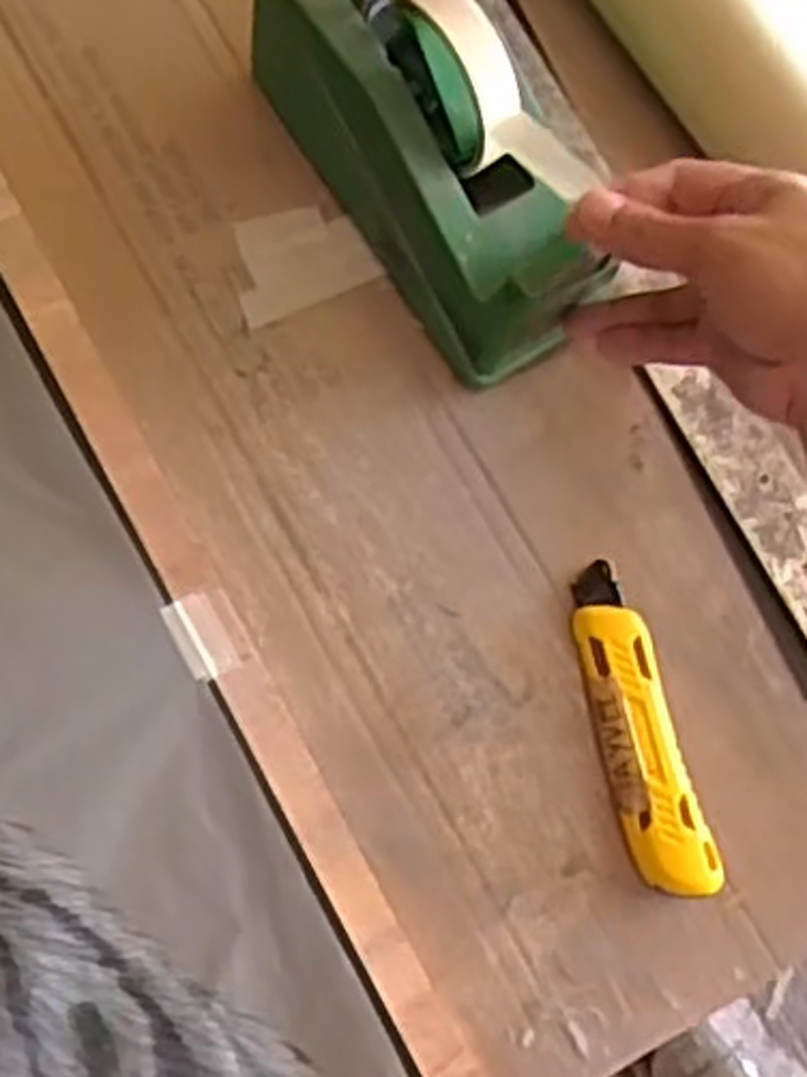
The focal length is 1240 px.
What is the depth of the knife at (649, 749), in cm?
54.7
